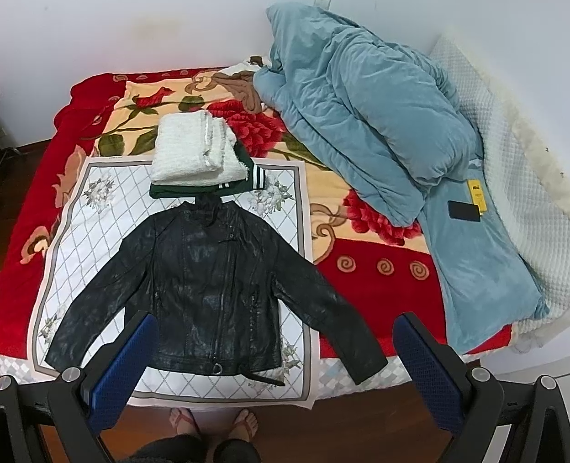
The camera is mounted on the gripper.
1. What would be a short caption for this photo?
Clothes and bedding laid out on a bed
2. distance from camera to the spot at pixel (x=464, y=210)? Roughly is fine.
Looks like 93 centimetres.
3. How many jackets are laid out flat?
One
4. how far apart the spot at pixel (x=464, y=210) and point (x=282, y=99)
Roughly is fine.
About 87 centimetres.
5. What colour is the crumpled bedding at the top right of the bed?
Light blue
